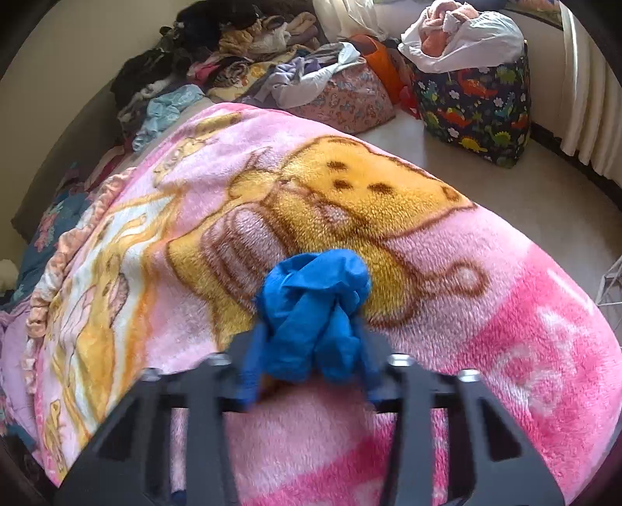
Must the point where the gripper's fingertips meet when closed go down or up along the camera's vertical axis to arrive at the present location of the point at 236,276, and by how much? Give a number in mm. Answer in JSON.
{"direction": "up", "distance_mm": 24}

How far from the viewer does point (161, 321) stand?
0.500 feet

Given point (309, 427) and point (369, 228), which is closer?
point (309, 427)

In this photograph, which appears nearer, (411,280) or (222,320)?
(411,280)

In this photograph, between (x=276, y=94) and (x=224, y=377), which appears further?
(x=276, y=94)

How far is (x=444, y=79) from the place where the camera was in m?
0.54

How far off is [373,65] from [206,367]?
133.3 centimetres

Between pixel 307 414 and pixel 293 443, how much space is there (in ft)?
0.06

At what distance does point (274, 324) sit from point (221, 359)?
0.03m

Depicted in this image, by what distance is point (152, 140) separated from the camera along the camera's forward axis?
2.507 feet

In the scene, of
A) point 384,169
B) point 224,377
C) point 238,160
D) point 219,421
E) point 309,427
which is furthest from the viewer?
point 238,160

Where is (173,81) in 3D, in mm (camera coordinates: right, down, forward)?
(-793, -1018, 947)

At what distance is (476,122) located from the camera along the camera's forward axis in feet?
1.93

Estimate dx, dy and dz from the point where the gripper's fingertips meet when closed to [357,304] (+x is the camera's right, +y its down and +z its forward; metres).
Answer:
(0.020, -0.015, -0.027)

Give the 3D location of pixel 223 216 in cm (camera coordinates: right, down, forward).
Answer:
(-6.3, -2.8, 16.6)

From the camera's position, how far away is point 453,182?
0.72 m

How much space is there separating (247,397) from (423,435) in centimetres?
5.3

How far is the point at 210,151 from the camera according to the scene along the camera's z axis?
0.29m

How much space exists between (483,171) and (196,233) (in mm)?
970

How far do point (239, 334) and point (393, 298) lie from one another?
72 millimetres

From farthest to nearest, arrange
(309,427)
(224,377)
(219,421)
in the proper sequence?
(309,427) > (224,377) > (219,421)

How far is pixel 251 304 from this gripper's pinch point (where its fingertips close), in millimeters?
37

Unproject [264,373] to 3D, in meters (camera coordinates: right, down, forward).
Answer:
(-0.023, 0.061, 0.110)

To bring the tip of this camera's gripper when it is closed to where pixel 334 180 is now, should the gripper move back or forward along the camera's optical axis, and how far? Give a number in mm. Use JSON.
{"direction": "forward", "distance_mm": 26}

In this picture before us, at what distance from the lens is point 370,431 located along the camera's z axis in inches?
3.23

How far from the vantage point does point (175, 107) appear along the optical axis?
0.85 metres

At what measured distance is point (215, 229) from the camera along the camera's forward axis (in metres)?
0.16
